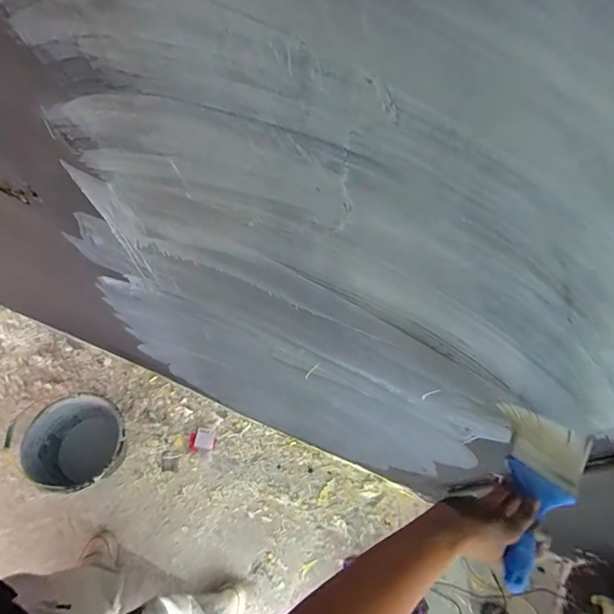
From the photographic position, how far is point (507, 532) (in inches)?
17.92

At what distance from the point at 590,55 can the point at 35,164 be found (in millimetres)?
644

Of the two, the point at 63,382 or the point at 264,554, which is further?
the point at 63,382

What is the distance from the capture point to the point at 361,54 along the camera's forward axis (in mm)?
259

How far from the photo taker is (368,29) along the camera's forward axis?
246 millimetres

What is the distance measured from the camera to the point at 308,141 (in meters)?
0.33

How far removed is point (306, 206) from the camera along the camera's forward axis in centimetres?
40.2

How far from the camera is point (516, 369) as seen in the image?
0.49 m

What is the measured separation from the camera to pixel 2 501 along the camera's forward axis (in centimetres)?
130.1

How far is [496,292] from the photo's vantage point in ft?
1.29

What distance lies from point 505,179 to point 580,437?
1.419 feet

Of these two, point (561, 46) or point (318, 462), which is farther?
point (318, 462)

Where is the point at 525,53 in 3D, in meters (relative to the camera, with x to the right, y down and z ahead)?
(0.121, -0.141, 0.224)

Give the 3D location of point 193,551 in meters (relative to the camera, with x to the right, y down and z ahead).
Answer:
(-0.352, 0.756, 1.253)

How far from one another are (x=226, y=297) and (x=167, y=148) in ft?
0.93

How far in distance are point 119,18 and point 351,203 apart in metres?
0.23

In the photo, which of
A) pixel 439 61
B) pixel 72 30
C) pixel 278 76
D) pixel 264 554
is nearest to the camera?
pixel 439 61

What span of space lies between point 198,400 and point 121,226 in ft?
3.25

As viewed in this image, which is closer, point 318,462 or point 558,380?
point 558,380

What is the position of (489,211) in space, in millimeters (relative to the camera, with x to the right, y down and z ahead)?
(144, -76, 320)

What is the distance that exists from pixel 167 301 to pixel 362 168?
56.4 cm

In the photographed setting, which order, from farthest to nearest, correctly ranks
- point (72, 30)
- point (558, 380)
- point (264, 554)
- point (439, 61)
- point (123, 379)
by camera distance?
point (123, 379) → point (264, 554) → point (558, 380) → point (72, 30) → point (439, 61)

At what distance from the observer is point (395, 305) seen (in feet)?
1.56
